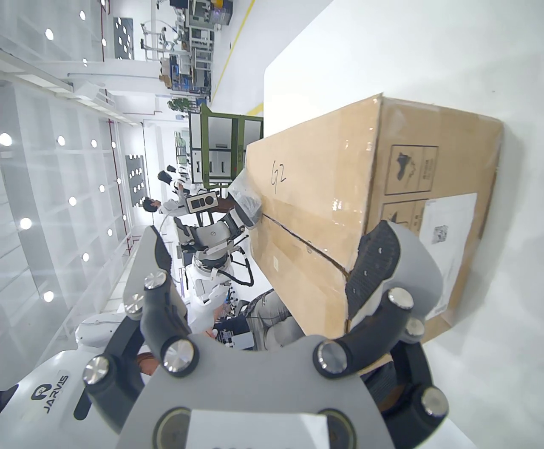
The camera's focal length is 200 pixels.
(1) How far into the scene is pixel (x=69, y=328), counting from the camera?
Solution: About 3.89 meters.
(2) Report the depth value at pixel (x=477, y=296).
Solution: It's about 0.20 meters away.
(3) What is the depth value of pixel (x=124, y=18)?
Solution: About 4.52 meters from the camera.
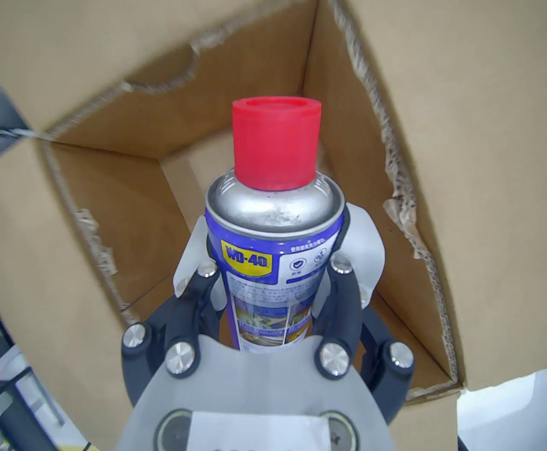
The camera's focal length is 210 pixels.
(4) How far into the scene is pixel (x=477, y=217), counting from the camera?
Solution: About 0.11 meters.
(5) Report the depth value at pixel (x=196, y=214).
Solution: It's about 0.29 meters away.
(6) What is the depth value of pixel (x=455, y=126)?
Solution: About 0.11 meters from the camera.
